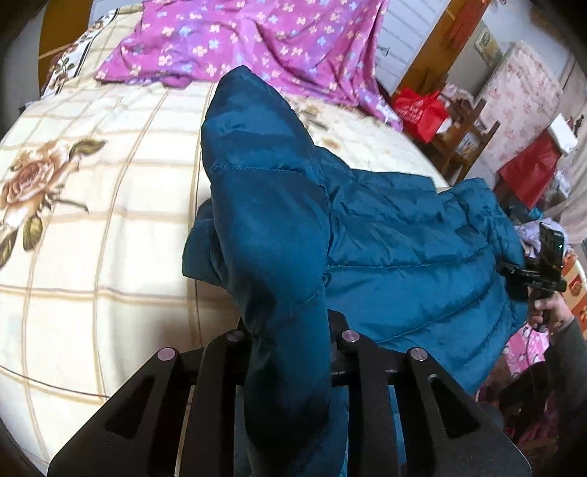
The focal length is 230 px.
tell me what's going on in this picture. a black gripper is at a shiny dark blue puffy garment over a bed with a cream floral cover, while another gripper is at the garment's far end on the right.
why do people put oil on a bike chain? oil cuts down friction and helps stop rust, so the chain runs smoothly and lasts longer.
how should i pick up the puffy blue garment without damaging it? grip a thick fold of the fabric gently and lift slowly so the seams don't get strained.
If you measured straight from the spot at <134, 369> to the cream rose-print blanket at <103, 220> with a ruler, what would you get? Round it. 6 inches.
